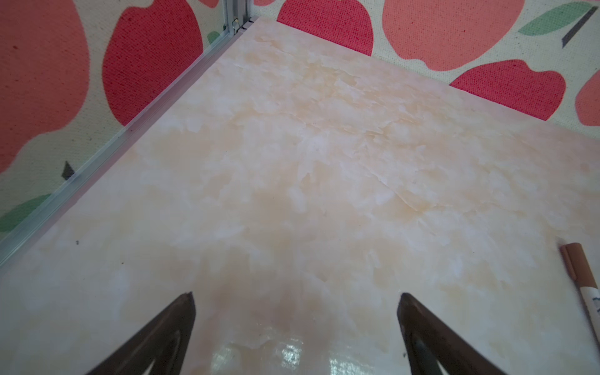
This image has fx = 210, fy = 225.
The bare marble table at pixel (292,162) sits 21.2 cm from the camera.
The camera sees the spot at (136,283) at a depth of 13.7 cm.
The spot at (479,67) sits deeper in the scene than the spot at (145,58), by 11.3 cm.
